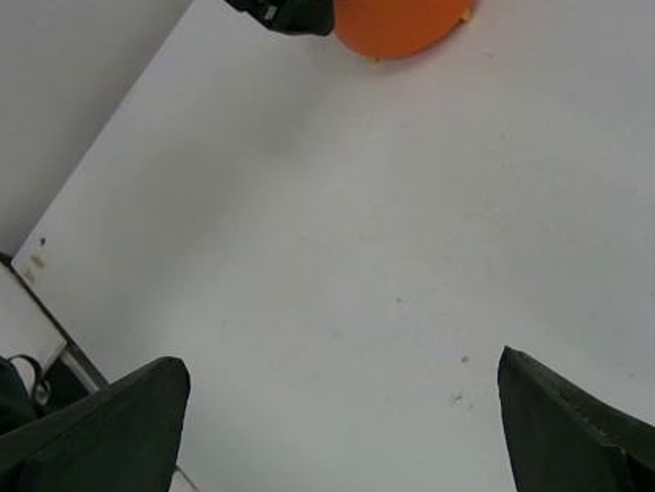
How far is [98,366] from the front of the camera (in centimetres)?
60.2

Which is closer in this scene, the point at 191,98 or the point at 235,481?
the point at 235,481

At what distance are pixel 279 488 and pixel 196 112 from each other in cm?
39.8

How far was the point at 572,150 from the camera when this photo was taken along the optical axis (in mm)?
439

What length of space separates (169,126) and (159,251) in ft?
0.485

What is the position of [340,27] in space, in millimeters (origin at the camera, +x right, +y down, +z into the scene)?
(12, -177, 517)

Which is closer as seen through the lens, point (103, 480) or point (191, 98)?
point (103, 480)

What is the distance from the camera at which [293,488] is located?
1.472 feet

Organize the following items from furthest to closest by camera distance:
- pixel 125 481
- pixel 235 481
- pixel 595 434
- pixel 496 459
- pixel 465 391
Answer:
pixel 235 481 > pixel 465 391 > pixel 496 459 > pixel 125 481 > pixel 595 434

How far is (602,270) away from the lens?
1.300 ft

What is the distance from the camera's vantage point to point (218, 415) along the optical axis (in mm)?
508

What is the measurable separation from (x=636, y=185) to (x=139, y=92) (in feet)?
1.814

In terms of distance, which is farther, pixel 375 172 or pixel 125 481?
pixel 375 172

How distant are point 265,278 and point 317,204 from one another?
7.7 cm

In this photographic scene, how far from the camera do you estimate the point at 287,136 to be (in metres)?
0.589

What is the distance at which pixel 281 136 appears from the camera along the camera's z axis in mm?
594

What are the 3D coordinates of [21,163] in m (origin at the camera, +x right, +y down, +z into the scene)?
(-0.355, -0.095, 0.747)

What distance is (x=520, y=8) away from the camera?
0.509 m

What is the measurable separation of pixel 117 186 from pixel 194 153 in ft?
0.353

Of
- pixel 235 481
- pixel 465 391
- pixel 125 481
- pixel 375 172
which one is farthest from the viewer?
pixel 375 172

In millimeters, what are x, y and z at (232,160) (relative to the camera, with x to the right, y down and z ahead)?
(-91, -82, 615)

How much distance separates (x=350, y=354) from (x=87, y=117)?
1.613ft

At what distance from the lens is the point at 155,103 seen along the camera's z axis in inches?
28.09
